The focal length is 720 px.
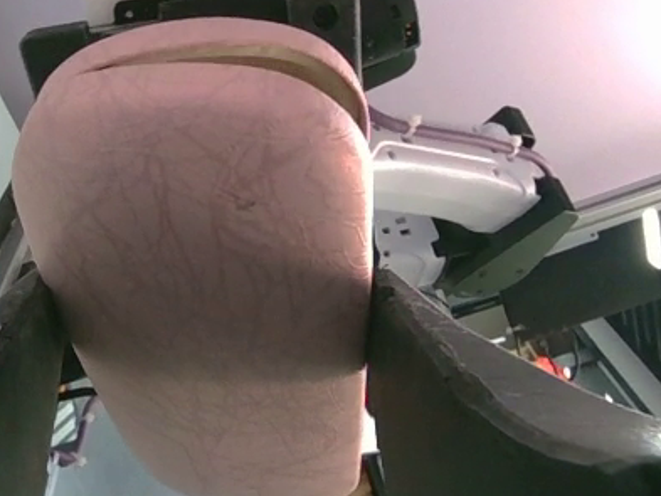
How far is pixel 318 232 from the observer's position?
0.364 ft

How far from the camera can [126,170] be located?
10.2cm

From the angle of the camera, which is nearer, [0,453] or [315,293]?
[0,453]

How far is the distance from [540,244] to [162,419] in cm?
42.7

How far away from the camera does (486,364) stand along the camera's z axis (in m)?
0.098

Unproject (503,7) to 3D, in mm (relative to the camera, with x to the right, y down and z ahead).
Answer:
(184, -260, 797)

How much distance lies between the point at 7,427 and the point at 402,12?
25.0 centimetres

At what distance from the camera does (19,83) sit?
739mm

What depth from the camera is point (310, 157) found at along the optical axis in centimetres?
10.3

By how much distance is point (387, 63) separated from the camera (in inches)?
13.05

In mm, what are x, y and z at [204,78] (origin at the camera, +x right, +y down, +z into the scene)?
(-18, -24, 100)

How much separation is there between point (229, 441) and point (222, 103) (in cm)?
7.6

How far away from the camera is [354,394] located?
13.9cm

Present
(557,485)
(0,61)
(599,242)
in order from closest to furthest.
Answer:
(557,485), (0,61), (599,242)

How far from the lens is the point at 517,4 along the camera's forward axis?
79.8 cm

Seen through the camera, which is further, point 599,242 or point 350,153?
point 599,242

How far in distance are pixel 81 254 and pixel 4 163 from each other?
61.1 cm

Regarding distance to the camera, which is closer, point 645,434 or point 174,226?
point 645,434

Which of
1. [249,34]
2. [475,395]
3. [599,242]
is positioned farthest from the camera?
[599,242]

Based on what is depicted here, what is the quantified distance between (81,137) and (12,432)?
0.045 meters

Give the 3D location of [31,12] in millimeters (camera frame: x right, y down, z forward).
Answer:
(-313, -246, 704)

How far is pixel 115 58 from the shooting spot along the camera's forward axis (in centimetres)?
10.6

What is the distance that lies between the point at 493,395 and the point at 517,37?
2.606 feet
